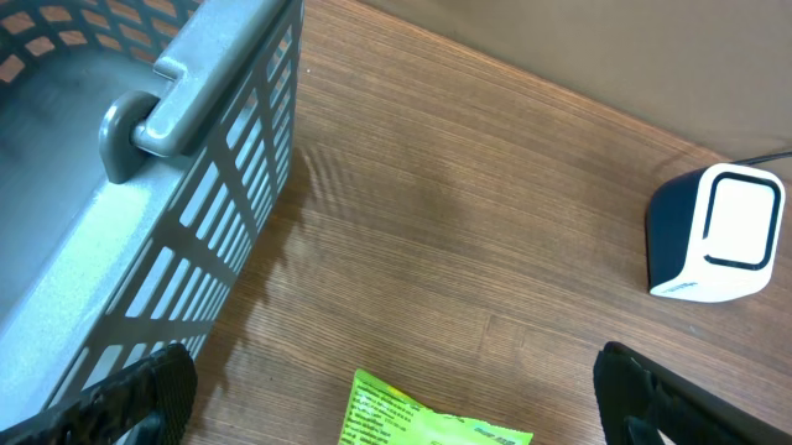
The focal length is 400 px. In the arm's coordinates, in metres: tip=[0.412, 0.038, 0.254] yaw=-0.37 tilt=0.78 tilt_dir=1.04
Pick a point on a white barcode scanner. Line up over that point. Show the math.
White barcode scanner: pixel (715, 208)
Going straight down, the gripper lands at: (347, 356)
Error right in the picture ≈ 0.319 m
Error up in the picture ≈ 0.130 m
Picture right, in the arm's axes = (cos(yaw), sin(yaw)) = (cos(-0.37), sin(-0.37)) = (0.932, -0.362)
Picture up, in the arm's axes = (-sin(yaw), cos(yaw)) = (0.362, 0.932)
Move = error right × picture right + error up × picture up = 0.319 × (0.932, -0.362) + 0.130 × (0.362, 0.932) = (0.344, 0.006) m
Goal = tip + move = (0.412, 0.038) + (0.344, 0.006) = (0.756, 0.044) m
Length of the move = √(0.344² + 0.006²) = 0.344 m
Lined up before moving (within 0.02 m)? 0.344 ≥ 0.02, so no
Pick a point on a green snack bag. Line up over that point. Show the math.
Green snack bag: pixel (386, 420)
Going straight down, the gripper lands at: (347, 356)
Error right in the picture ≈ 0.031 m
Error up in the picture ≈ -0.047 m
Picture right, in the arm's axes = (cos(yaw), sin(yaw)) = (cos(-0.37), sin(-0.37)) = (0.932, -0.362)
Picture up, in the arm's axes = (-sin(yaw), cos(yaw)) = (0.362, 0.932)
Move = error right × picture right + error up × picture up = 0.031 × (0.932, -0.362) + (-0.047) × (0.362, 0.932) = (0.012, -0.055) m
Goal = tip + move = (0.412, 0.038) + (0.012, -0.055) = (0.424, -0.017) m
Length of the move = √(0.012² + (-0.055)²) = 0.056 m
Lined up before moving (within 0.02 m)? 0.056 ≥ 0.02, so no
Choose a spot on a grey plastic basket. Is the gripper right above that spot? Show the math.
Grey plastic basket: pixel (146, 150)
Going straight down, the gripper lands at: (347, 356)
Error right in the picture ≈ -0.073 m
Error up in the picture ≈ 0.059 m
Picture right, in the arm's axes = (cos(yaw), sin(yaw)) = (cos(-0.37), sin(-0.37)) = (0.932, -0.362)
Picture up, in the arm's axes = (-sin(yaw), cos(yaw)) = (0.362, 0.932)
Move = error right × picture right + error up × picture up = -0.073 × (0.932, -0.362) + 0.059 × (0.362, 0.932) = (-0.047, 0.081) m
Goal = tip + move = (0.412, 0.038) + (-0.047, 0.081) = (0.365, 0.119) m
Length of the move = √((-0.047)² + 0.081²) = 0.094 m
Lined up (within 0.02 m)? 0.094 ≥ 0.02, so no
